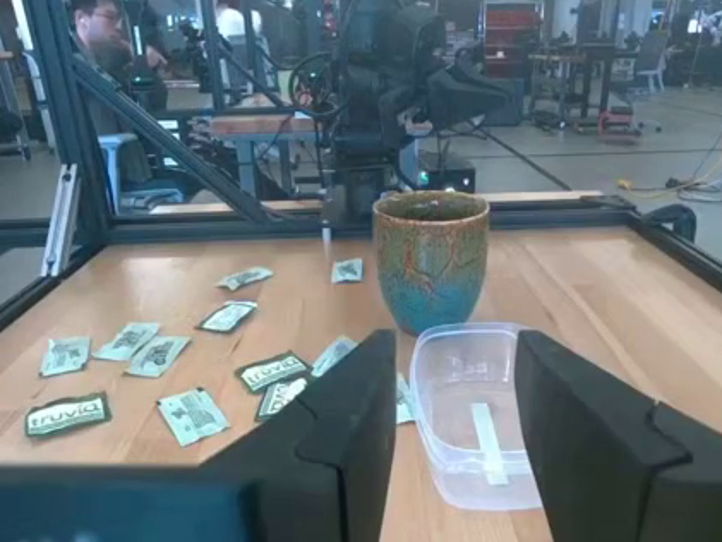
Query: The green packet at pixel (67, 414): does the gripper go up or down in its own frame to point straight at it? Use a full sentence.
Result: In the gripper's frame, pointing straight at the green packet at pixel (67, 414) requires the gripper to move down.
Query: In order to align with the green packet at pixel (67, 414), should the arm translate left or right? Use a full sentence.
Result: With the gripper as reference, the green packet at pixel (67, 414) sits to the left.
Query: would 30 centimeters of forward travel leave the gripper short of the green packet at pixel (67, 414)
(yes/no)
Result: No.
